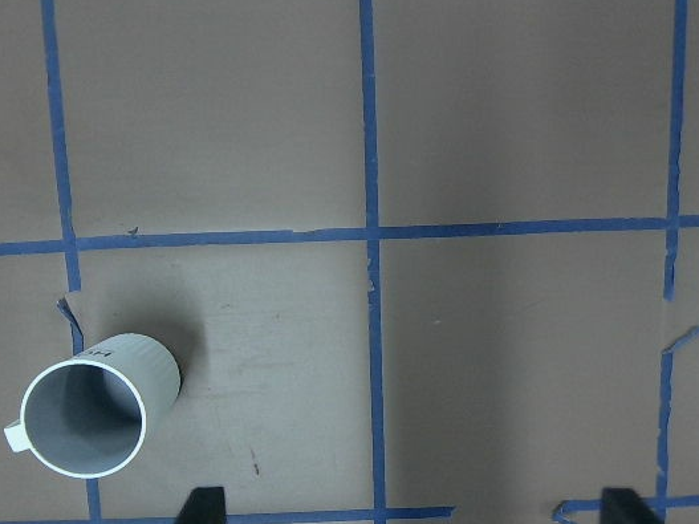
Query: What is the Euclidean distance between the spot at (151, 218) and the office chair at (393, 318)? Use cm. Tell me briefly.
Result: No office chair in view, so I can't say.
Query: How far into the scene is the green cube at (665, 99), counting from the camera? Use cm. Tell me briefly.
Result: This image doesn't seem to have a green cube in it.
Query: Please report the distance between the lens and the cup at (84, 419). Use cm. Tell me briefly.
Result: The camera sees the cup at (84, 419) at a depth of 46.8 centimetres.
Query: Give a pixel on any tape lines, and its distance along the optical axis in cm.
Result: (370, 161), 47.9 centimetres
